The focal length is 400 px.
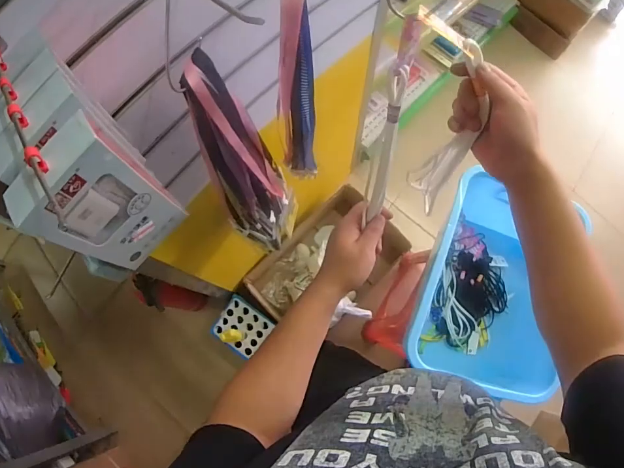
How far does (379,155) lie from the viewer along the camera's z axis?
153.4cm

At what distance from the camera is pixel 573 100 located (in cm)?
156.4

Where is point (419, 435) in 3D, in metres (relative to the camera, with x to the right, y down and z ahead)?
(0.088, 0.187, 0.326)

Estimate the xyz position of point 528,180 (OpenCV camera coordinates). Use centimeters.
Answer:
(20.0, -4.7, 33.0)

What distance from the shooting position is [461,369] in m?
0.92

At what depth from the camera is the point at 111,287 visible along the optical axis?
171.8 cm

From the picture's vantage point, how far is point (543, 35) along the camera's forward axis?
160.7 cm

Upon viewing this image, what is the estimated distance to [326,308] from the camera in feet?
1.57

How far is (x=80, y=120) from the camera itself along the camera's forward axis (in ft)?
0.70

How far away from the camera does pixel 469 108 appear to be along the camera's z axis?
356mm

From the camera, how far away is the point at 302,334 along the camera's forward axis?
474 mm
